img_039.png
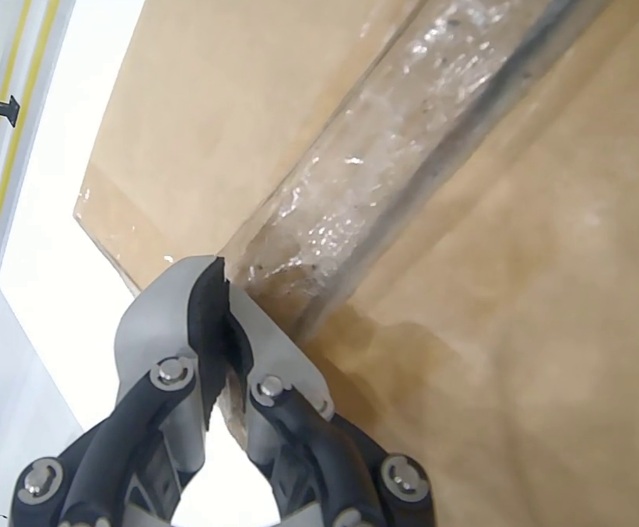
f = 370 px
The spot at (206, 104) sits 12.9 cm from the camera.
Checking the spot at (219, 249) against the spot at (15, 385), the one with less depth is the spot at (219, 249).
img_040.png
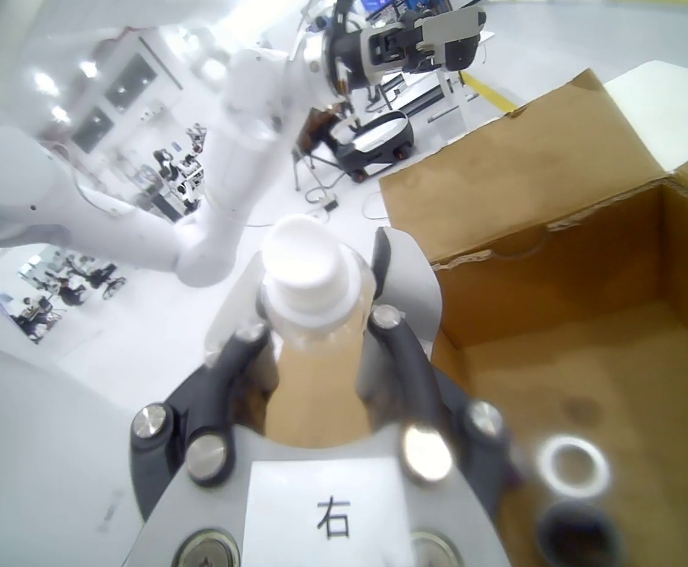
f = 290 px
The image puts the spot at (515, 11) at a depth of 357.6 cm.
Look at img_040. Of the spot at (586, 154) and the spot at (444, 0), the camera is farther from the spot at (444, 0).
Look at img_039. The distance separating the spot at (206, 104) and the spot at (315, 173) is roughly 5.0 cm.
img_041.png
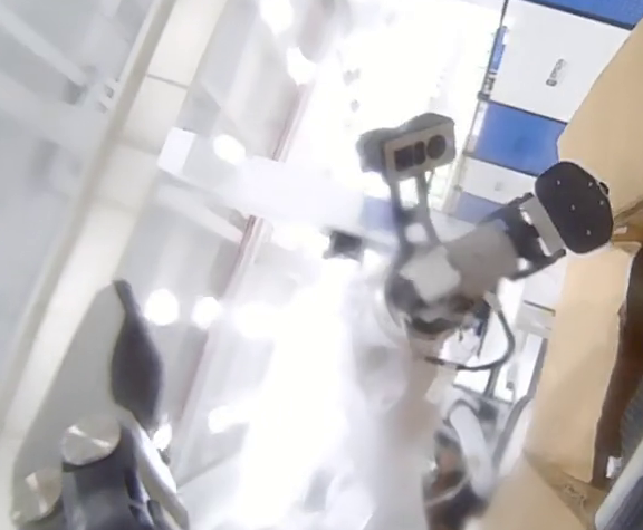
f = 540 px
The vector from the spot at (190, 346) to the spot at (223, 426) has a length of 110.8 cm.
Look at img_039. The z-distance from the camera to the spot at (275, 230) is 12.3 cm.
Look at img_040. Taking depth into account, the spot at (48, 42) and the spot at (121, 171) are 224.9 cm apart.
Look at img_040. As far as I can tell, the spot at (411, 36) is 24.0 cm from the camera.
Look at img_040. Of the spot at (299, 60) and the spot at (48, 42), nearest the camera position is the spot at (299, 60).
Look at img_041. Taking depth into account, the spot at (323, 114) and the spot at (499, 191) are 247.6 cm apart.
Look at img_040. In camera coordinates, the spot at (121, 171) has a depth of 511.9 cm.
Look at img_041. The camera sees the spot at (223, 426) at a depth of 709.1 cm.
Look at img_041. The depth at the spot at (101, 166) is 551.2 cm.
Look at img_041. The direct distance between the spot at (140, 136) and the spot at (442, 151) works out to 550.3 cm.
